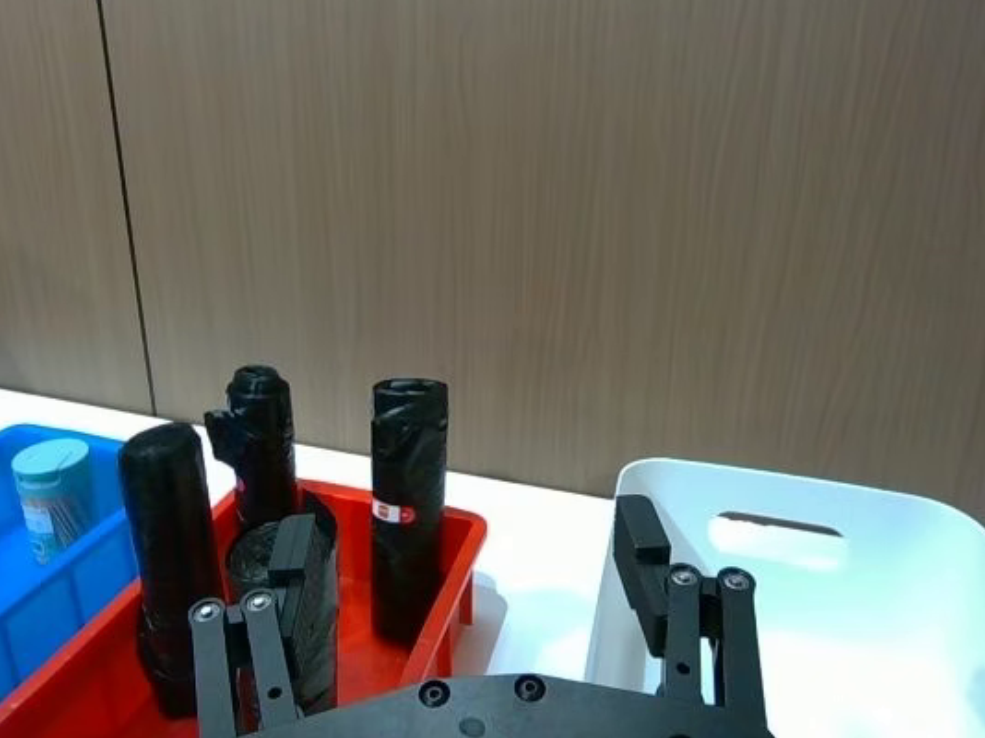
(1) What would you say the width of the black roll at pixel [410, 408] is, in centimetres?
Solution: 4.1 centimetres, roughly.
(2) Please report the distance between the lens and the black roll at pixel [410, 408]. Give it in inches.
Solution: 16.5 inches.
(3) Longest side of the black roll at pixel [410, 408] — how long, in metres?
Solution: It comes to about 0.163 metres.
